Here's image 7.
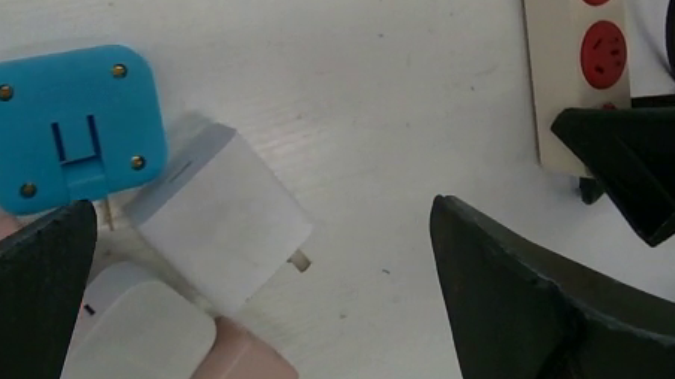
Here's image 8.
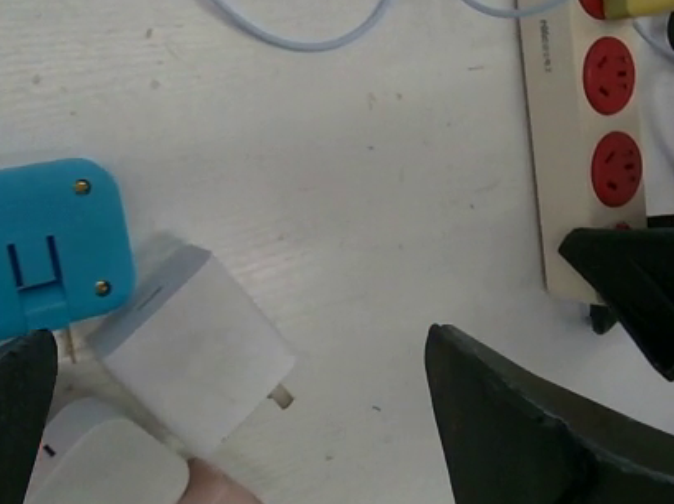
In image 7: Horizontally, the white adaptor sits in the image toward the left.
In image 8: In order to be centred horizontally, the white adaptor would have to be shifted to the right.
